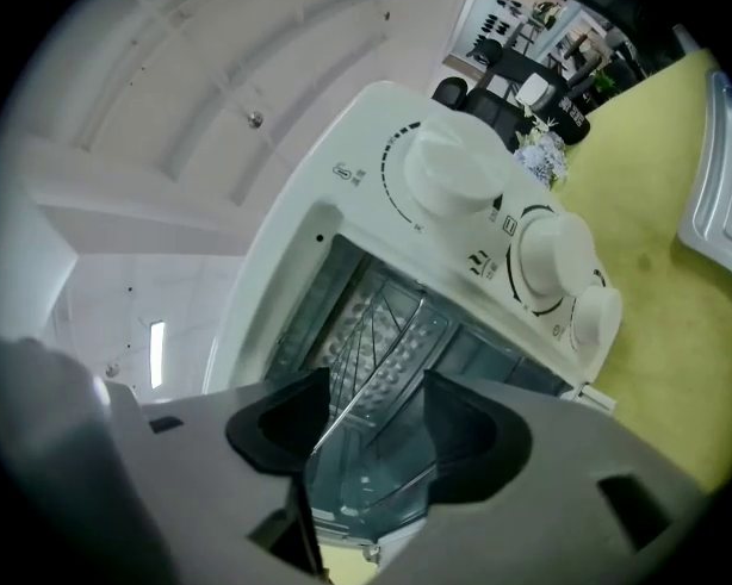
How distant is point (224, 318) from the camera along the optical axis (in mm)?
70

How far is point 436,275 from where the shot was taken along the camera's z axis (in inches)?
2.75

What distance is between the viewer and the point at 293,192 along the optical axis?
6.2 cm

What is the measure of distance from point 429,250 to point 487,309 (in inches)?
1.51

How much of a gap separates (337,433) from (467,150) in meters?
0.43

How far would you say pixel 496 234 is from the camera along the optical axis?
62 mm

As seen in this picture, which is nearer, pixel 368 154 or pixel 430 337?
pixel 368 154

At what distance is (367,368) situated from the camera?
34.2cm

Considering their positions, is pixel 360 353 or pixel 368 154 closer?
pixel 368 154

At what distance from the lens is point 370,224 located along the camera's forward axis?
65 millimetres

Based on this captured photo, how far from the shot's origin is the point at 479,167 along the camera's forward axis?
0.165 ft

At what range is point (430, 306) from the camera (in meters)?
0.32

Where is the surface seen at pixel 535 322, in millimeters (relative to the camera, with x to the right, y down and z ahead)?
(82, 16, 67)

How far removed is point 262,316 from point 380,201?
6.7cm

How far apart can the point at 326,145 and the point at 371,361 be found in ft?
1.12

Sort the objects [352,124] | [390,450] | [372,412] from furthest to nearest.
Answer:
[372,412] > [390,450] > [352,124]

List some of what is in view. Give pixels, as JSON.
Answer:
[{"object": "knobs", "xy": [549, 256]}]

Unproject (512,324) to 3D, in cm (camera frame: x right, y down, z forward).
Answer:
(7.0, 1.6, 7.1)
